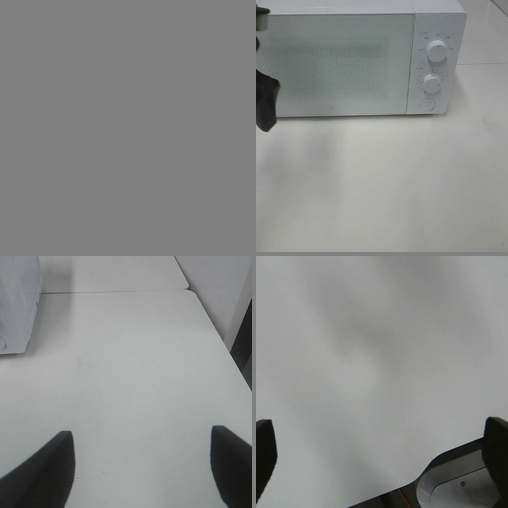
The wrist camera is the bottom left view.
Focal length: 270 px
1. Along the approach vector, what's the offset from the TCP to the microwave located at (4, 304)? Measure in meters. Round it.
0.35m
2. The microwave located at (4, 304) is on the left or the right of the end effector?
Left
